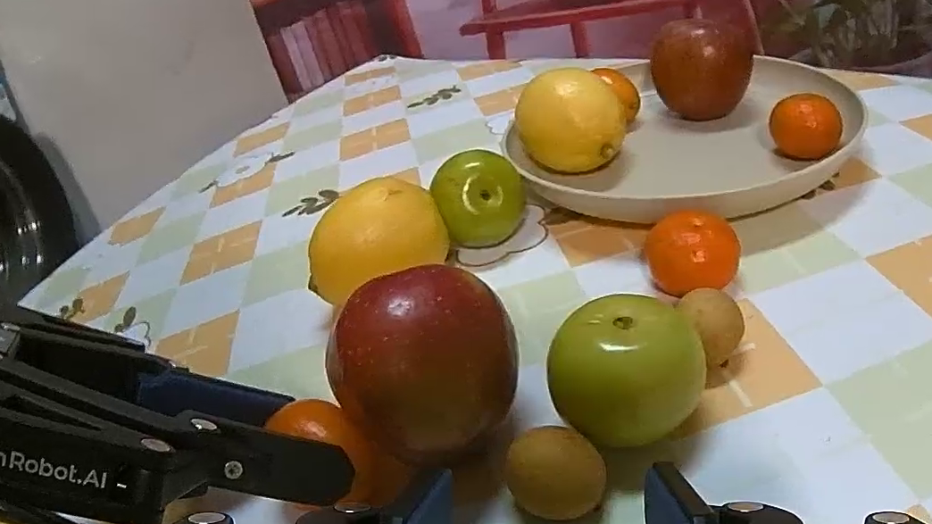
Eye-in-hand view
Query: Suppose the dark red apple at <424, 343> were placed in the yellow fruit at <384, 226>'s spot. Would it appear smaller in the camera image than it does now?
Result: Yes
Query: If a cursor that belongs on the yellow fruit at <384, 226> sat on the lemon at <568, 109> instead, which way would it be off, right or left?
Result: Right
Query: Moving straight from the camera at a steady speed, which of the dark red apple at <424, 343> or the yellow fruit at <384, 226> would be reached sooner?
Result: The dark red apple
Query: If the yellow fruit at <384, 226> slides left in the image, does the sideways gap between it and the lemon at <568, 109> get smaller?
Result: No
